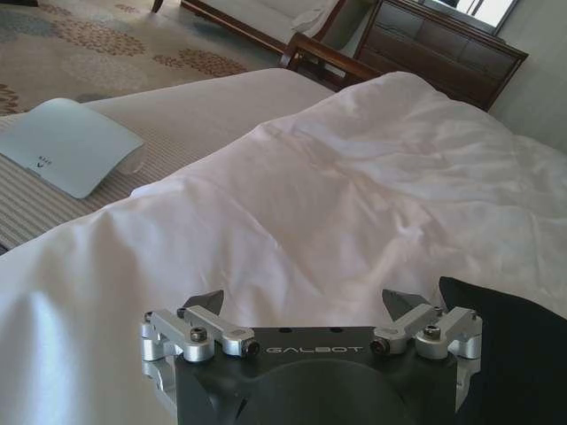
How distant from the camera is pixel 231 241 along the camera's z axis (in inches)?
12.15

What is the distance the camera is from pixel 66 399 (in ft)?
0.61

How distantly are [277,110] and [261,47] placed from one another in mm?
2237

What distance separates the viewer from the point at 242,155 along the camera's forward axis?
41.3cm

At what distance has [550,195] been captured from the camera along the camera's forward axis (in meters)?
0.81

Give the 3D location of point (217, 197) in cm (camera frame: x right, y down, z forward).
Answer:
(-6.3, -1.9, 32.9)

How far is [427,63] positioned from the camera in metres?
2.60

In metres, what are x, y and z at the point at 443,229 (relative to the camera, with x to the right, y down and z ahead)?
(0.236, 0.019, 0.519)

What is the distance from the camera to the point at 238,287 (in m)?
0.29

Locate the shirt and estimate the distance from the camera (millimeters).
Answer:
[515,354], 318 millimeters

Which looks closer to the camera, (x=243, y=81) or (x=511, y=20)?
(x=243, y=81)

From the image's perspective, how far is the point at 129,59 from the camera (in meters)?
2.13

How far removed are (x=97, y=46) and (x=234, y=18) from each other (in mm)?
1193

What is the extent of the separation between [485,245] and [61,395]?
1.737ft

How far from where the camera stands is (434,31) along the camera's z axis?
2.50 meters

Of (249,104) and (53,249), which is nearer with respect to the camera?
(53,249)

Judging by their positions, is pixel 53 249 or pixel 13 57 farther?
pixel 13 57

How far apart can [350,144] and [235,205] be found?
0.37m
